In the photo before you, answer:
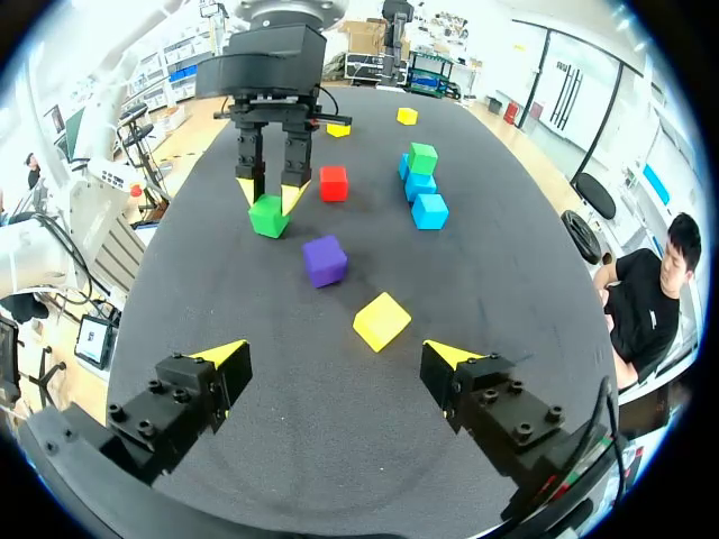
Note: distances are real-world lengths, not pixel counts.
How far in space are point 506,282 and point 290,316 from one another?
0.232m

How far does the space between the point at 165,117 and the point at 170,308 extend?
3.348 meters

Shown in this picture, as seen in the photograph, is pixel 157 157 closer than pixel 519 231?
No

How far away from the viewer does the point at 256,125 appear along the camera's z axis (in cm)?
18.1

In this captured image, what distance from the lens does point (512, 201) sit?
313 millimetres

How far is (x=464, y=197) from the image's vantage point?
30.1 cm

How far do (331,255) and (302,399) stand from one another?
0.386 feet

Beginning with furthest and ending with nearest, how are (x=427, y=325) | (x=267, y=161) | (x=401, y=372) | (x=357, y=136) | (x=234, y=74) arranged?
(x=357, y=136)
(x=267, y=161)
(x=427, y=325)
(x=401, y=372)
(x=234, y=74)

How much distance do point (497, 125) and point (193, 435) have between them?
4144 millimetres

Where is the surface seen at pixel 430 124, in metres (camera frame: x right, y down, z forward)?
(0.197, -0.315, 0.452)

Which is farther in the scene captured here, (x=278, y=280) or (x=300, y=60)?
(x=278, y=280)

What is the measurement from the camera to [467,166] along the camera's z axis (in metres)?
0.355

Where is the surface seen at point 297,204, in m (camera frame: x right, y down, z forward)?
(-0.055, -0.067, 0.270)

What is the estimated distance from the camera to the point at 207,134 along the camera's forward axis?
6.463ft

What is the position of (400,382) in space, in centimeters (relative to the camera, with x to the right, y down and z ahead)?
(4.4, 9.5, 16.7)

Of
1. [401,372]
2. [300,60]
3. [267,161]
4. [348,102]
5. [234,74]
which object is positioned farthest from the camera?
[348,102]

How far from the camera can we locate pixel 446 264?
233mm

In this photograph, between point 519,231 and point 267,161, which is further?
point 267,161

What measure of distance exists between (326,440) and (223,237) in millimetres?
223

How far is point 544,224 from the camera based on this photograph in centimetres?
29.2

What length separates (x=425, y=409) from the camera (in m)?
0.153

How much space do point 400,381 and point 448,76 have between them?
4419 millimetres

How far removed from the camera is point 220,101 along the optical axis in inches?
103.71
